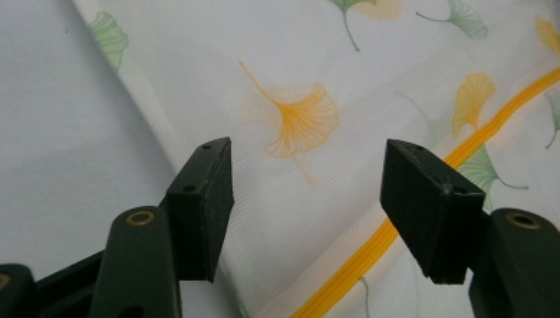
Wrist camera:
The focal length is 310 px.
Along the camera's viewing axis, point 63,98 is 13.3 cm out.
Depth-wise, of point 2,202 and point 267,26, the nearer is point 2,202.
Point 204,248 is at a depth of 7.6 cm.
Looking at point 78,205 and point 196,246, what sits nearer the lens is point 196,246.
